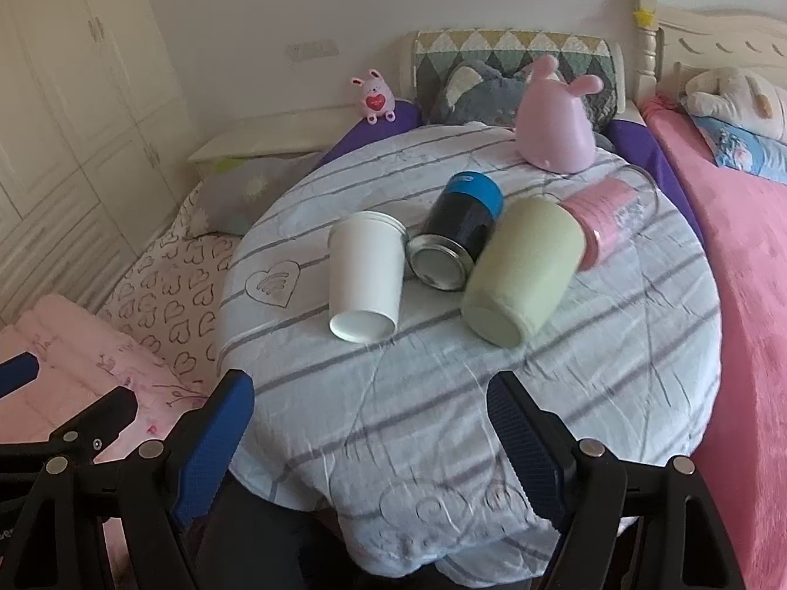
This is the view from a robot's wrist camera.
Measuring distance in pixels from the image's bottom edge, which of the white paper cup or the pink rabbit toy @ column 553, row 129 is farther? the pink rabbit toy
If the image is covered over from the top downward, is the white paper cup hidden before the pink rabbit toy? no
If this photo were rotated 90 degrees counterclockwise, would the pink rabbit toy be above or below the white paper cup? above
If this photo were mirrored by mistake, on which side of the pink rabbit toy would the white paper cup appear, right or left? right
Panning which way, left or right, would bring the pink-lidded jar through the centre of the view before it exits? right
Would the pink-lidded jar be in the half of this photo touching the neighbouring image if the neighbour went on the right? yes
